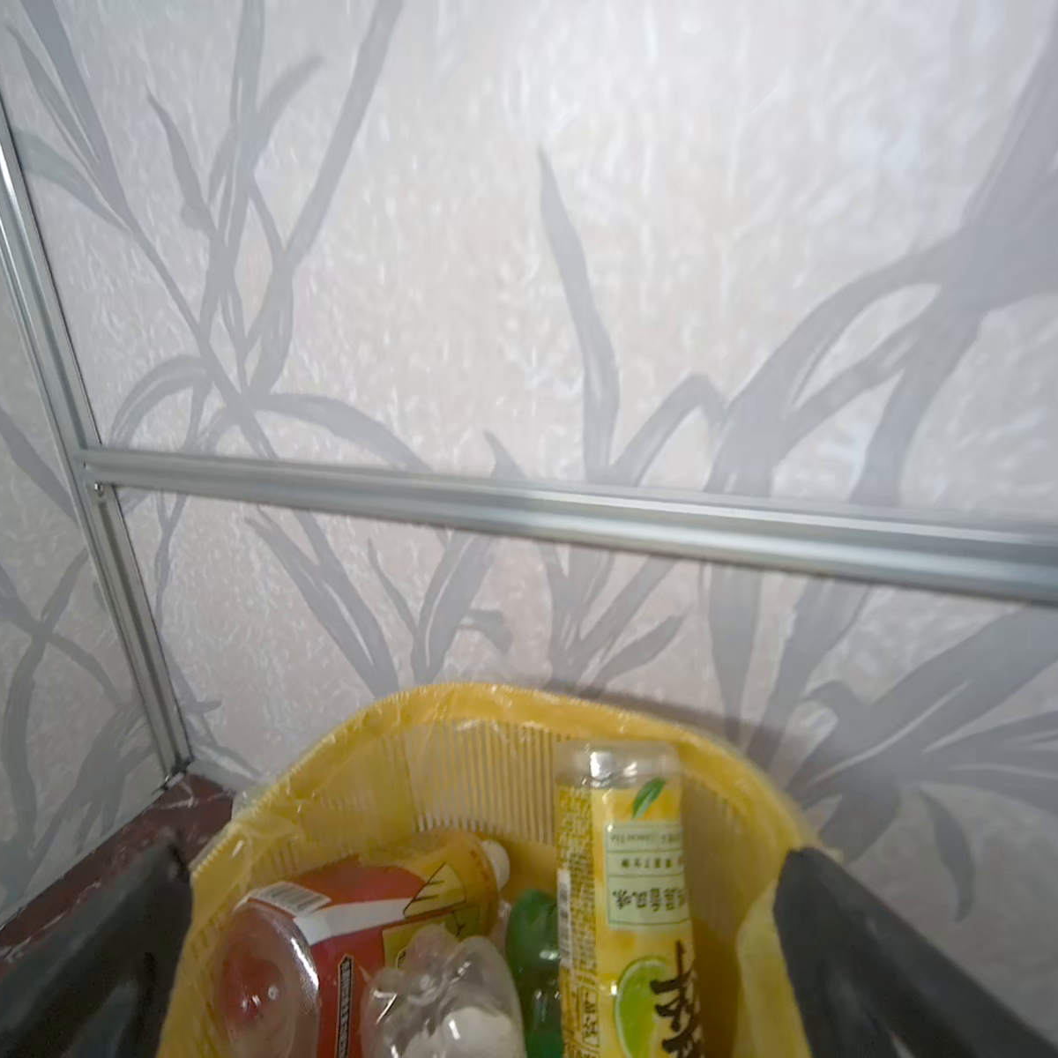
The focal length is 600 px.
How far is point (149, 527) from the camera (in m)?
0.70
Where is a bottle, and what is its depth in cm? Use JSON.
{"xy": [316, 931], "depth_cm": 24.3}
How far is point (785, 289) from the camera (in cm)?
32.4
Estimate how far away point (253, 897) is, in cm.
26.0
